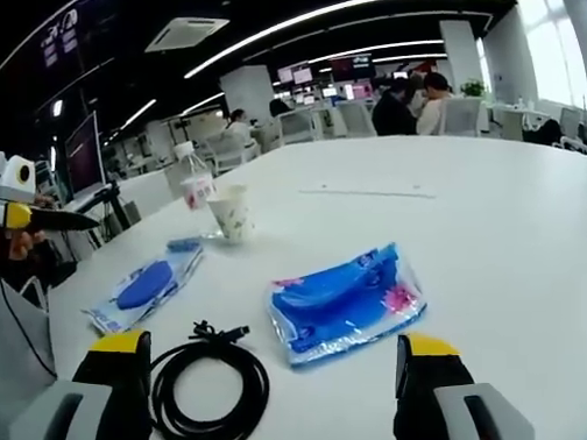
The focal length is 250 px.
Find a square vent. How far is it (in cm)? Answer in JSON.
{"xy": [183, 32], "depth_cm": 234.1}
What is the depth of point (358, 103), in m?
1.78
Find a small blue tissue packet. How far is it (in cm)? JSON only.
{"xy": [331, 311], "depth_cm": 20.4}
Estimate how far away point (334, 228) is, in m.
0.36
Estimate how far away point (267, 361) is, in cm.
18.8
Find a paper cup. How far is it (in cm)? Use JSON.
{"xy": [227, 205], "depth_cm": 35.5}
